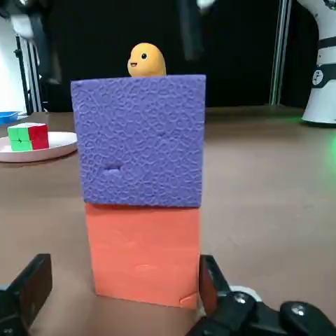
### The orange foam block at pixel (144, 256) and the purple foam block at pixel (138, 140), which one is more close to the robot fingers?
orange foam block

